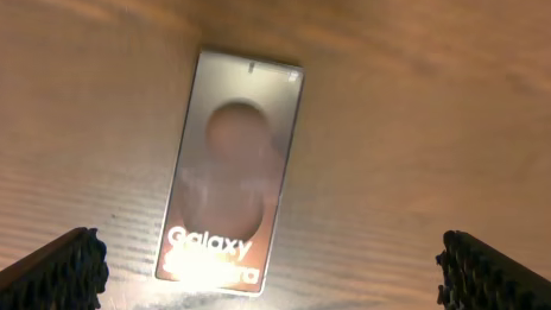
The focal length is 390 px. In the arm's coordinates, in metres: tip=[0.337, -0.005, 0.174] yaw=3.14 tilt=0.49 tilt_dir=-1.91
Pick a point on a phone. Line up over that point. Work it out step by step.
Phone: pixel (215, 239)
Spot straight below the gripper: (235, 164)
Gap right in the picture: about -0.014 m
Gap up in the picture: about -0.052 m
Picture right, in the arm's axes = (cos(yaw), sin(yaw)) = (cos(3.14), sin(3.14)) = (-1.000, 0.002)
Picture up, in the arm's axes = (-sin(yaw), cos(yaw)) = (-0.002, -1.000)
Move = gap right * picture right + gap up * picture up = -0.014 * (-1.000, 0.002) + (-0.052) * (-0.002, -1.000) = (0.014, 0.052) m
Target = tip + move = (0.337, -0.005) + (0.014, 0.052) = (0.351, 0.047) m
Length of the move = sqrt(0.014^2 + 0.052^2) = 0.054 m
Lined up before moving (within 0.02 m)? 0.054 >= 0.02, so no
